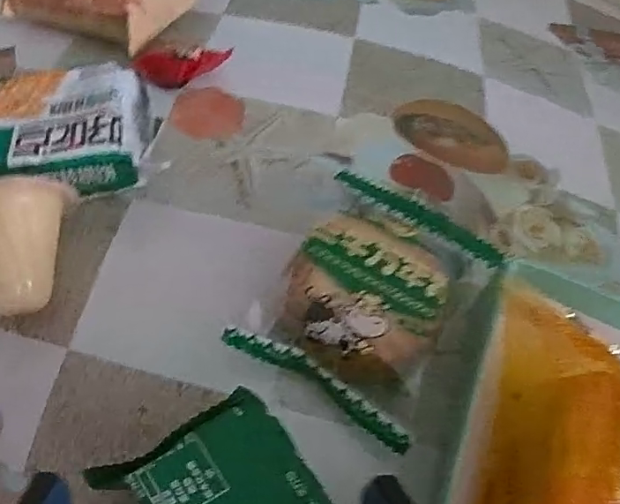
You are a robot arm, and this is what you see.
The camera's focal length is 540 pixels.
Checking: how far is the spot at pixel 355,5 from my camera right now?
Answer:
about 27 cm
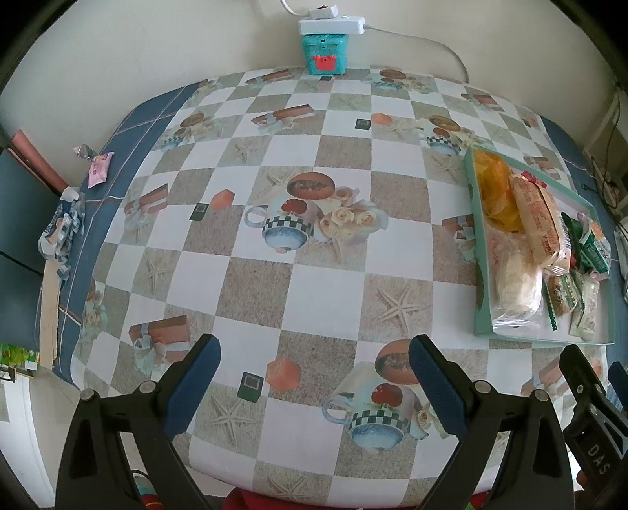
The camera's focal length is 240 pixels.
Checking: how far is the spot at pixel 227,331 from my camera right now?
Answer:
about 21 cm
